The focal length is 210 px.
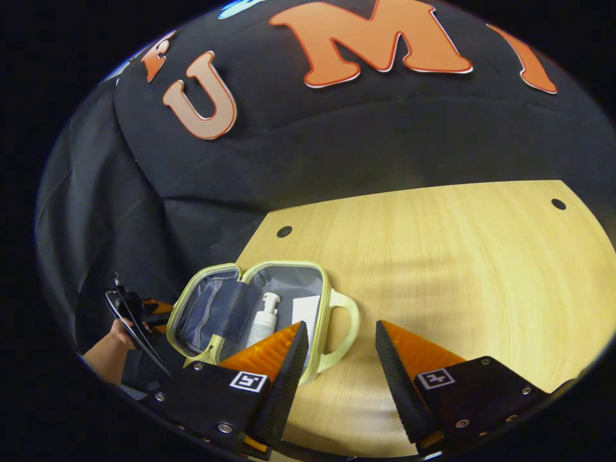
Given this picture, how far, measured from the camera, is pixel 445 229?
1.285ft

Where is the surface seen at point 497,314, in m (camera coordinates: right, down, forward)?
(0.309, 0.157, 0.201)

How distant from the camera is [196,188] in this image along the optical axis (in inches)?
27.59

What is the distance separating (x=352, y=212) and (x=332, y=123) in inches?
11.26

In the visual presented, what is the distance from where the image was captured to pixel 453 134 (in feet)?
1.121

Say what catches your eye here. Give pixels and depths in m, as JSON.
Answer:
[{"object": "pump bottle", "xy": [262, 319], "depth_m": 0.356}]

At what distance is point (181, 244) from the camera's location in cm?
77.8

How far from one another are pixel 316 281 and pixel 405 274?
0.584 feet

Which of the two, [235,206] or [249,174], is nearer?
[249,174]

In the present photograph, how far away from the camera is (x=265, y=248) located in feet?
2.036

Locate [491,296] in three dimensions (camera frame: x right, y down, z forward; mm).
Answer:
(313, 129, 231)

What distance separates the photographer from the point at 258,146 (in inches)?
20.12

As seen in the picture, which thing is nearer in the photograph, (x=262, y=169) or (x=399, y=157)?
(x=399, y=157)

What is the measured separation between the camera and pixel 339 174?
0.553 metres

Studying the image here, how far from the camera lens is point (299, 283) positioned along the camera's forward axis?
17.00 inches

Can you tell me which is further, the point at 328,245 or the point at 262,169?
the point at 262,169

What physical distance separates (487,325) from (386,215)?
38.6 centimetres

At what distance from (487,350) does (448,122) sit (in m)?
0.523
